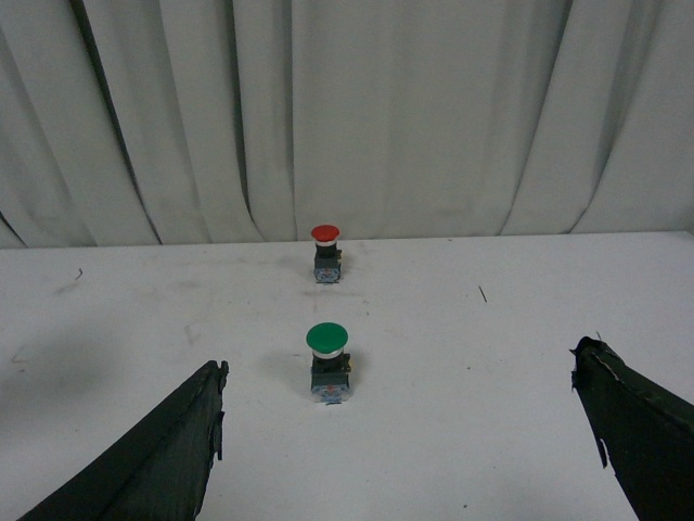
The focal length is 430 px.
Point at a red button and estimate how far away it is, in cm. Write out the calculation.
Position in the image: (326, 232)
Endpoints: (311, 233), (338, 233)
Size in pixels = 338 - 311 = 27 px
True size: about 3.6 cm
Depth = focal length * true size / size in pixels = 430 * 3.6 / 27 = 57.3 cm
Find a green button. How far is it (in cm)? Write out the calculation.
Position in the image: (326, 337)
Endpoints: (306, 338), (347, 338)
Size in pixels = 347 - 306 = 41 px
True size: about 3.7 cm
Depth = focal length * true size / size in pixels = 430 * 3.7 / 41 = 38.8 cm
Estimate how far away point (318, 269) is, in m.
0.597
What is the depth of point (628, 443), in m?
0.084
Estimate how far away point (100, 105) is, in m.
0.575
